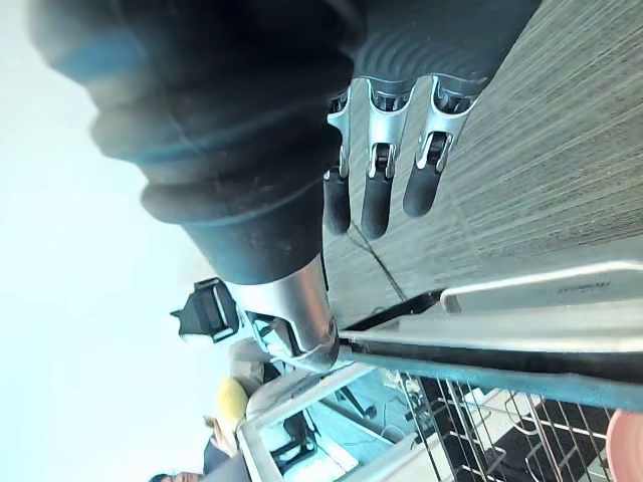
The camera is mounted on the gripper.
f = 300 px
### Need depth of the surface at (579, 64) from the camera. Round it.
22 in.

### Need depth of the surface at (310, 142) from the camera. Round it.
3 in.

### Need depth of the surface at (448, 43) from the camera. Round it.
3 in.

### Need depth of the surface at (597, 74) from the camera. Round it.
21 in.

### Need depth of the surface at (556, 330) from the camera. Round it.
3 in.

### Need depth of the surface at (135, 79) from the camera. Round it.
2 in.

